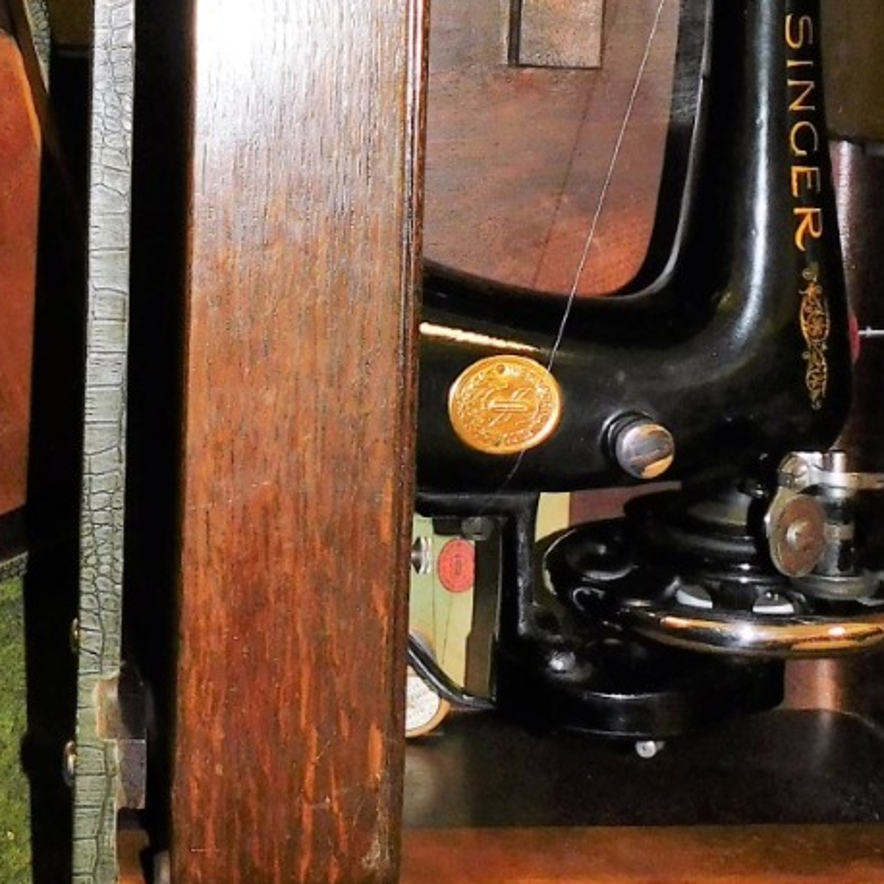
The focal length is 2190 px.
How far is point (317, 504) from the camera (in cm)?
65.2
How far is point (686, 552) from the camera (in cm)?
73.6
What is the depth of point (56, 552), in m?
0.915
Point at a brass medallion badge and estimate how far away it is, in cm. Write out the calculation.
Position in the image: (504, 404)
Endpoints: (446, 414), (558, 396)
Size in the image = √((558 − 446)² + (414 − 396)²) = 113 px
Actual size ≈ 3.7 cm
Distance from the camera = focal length × actual size ÷ size in the image = 2190 × 3.7 ÷ 113 = 71.7 cm
